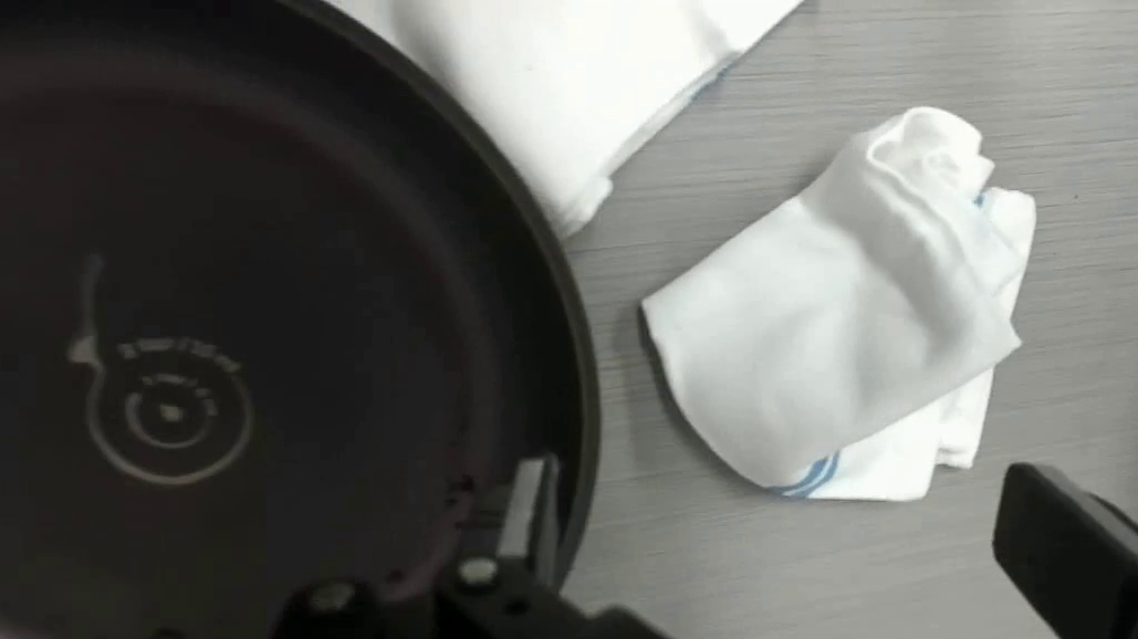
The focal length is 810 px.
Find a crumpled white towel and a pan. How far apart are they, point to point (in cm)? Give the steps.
Crumpled white towel: pixel (832, 322), depth ≈ 36.3 cm
Pan: pixel (243, 244), depth ≈ 29.7 cm
Difference across the image ≈ 23.3 cm
Depth difference = 36.3 - 29.7 = 6.6 cm
Distance = √(difference across the image² + depth difference²) = √(23.3² + 6.6²) = 24.2 cm
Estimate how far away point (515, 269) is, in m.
0.30
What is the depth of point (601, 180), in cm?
31.5
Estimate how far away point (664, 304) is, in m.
0.34
